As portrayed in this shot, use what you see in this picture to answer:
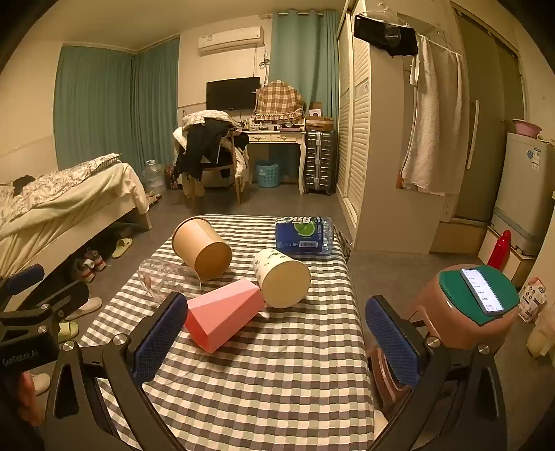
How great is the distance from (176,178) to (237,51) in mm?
1920

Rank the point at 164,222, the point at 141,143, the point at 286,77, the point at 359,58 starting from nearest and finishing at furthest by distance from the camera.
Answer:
the point at 359,58 → the point at 164,222 → the point at 286,77 → the point at 141,143

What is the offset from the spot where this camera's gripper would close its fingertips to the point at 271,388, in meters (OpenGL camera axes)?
(-0.007, -0.126, -0.054)

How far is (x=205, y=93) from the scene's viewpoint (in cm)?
237.0

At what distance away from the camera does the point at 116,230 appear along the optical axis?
1.49 m

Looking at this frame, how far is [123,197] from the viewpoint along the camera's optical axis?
1.25 m

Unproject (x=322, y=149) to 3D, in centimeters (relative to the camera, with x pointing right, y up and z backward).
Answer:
(48.0, 89.3, -212.3)

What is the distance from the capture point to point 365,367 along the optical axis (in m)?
0.20

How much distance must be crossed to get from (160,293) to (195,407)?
204 millimetres

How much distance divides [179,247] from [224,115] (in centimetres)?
170.9

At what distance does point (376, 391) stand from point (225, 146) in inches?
77.17

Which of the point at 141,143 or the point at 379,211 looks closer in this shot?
the point at 379,211

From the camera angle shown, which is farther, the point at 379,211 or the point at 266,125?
the point at 266,125

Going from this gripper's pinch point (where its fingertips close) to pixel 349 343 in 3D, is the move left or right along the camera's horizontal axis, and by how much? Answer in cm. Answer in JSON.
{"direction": "right", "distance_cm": 8.7}

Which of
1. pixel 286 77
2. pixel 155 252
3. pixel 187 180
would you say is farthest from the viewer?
pixel 286 77

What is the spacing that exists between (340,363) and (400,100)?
1.27 meters

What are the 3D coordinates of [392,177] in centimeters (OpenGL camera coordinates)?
(67.1, 32.4, -109.4)

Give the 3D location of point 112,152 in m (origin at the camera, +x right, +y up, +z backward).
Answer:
(-2.554, 1.254, -2.414)

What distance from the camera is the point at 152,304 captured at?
0.931 ft

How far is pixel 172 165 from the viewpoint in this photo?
8.928 ft

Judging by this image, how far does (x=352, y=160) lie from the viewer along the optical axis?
170.8 cm

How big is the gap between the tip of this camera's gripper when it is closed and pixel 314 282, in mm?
224

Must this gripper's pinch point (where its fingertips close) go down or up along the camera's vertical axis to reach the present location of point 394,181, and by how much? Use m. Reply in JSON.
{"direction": "up", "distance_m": 0.343}

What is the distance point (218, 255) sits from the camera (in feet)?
1.11

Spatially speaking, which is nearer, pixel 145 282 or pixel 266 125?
pixel 145 282

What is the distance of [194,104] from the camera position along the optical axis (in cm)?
247.0

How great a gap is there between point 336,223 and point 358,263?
560 millimetres
